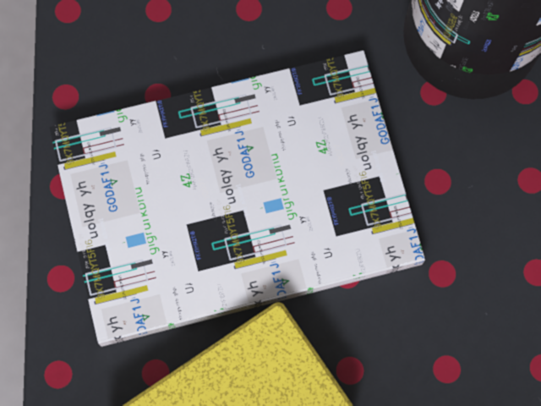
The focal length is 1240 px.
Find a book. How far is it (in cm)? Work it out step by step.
Location: (234, 197)
Edge pixels: (74, 236), (394, 156)
Apparent size = √((394 - 74)² + (236 - 156)²) = 330 px
Real size ≈ 17.3 cm
Distance from the camera = focal length · real size / apparent size = 1240 · 17.3 / 330 = 65.0 cm
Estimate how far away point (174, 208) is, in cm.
64.7
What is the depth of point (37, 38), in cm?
68.3
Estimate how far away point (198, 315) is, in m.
0.633
